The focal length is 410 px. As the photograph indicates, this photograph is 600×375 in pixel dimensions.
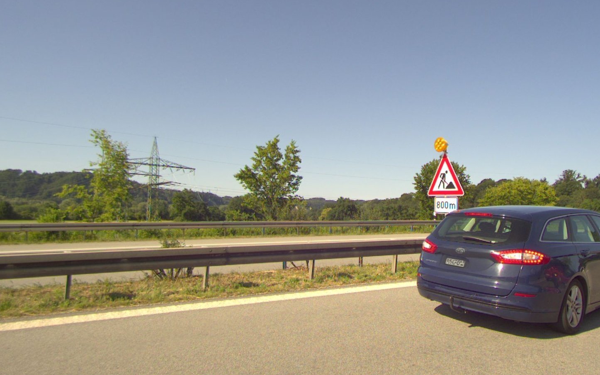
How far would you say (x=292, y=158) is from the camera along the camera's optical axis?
2867 cm

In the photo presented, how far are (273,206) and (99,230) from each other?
31.8 feet

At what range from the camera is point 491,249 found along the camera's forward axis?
4.51 m

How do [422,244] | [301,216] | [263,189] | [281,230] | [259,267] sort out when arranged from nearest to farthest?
[422,244] < [259,267] < [281,230] < [301,216] < [263,189]

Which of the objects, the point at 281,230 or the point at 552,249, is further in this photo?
the point at 281,230

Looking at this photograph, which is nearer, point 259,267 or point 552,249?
point 552,249

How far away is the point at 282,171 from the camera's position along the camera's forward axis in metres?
26.7

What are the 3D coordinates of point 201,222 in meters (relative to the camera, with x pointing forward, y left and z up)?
(19.74, 4.67, -1.61)

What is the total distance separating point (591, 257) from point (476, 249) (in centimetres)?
168

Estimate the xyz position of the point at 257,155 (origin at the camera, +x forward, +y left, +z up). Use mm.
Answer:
(28326, 2902, 2115)

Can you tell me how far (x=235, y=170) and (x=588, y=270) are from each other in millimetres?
24549

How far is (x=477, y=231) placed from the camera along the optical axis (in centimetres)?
472

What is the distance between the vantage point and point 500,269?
172 inches

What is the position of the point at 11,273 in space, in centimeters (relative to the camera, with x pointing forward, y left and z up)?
(536, 365, -106)

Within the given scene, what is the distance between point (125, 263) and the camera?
5.99m

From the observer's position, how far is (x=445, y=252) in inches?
195

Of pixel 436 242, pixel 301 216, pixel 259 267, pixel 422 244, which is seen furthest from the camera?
pixel 301 216

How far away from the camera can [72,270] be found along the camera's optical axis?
5679 mm

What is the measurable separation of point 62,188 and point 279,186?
12579mm

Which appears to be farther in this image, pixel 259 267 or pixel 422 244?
pixel 259 267

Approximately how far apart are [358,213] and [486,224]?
22052 millimetres

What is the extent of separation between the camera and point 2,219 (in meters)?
16.3

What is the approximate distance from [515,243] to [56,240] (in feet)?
54.9
